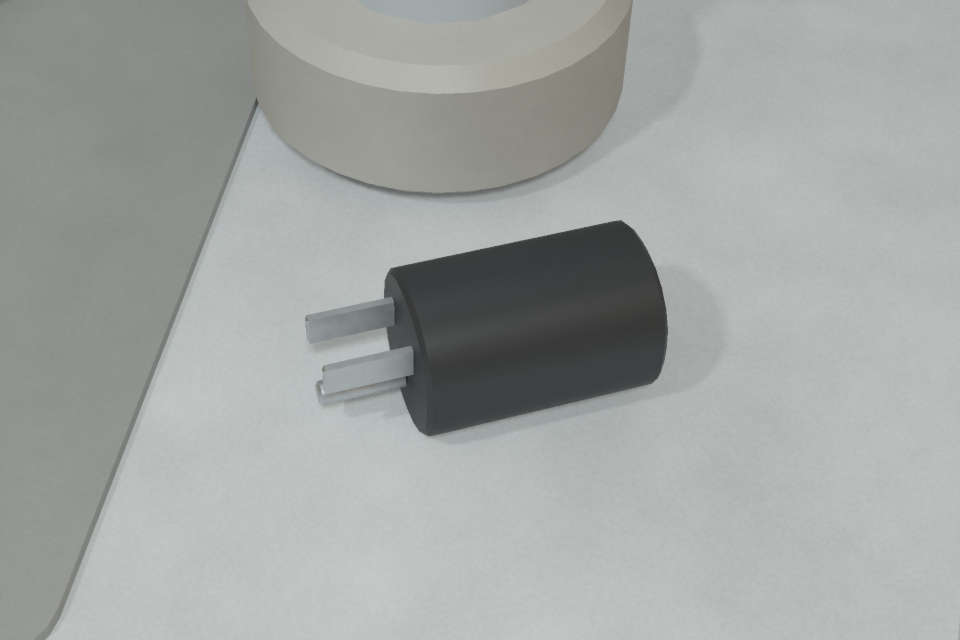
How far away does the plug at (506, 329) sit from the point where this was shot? Close to 0.280 m.
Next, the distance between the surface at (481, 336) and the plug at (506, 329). Best guess: 0.005 m.
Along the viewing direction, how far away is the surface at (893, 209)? That's 0.346 m.
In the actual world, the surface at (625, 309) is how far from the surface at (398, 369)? The distance is about 0.043 m.
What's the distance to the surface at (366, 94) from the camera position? 0.319 m from the camera.
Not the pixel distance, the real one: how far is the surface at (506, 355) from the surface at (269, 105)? I get 0.098 m.
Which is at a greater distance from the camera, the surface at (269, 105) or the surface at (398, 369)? I'd go with the surface at (269, 105).
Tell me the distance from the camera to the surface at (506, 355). I'd say 0.281 m.
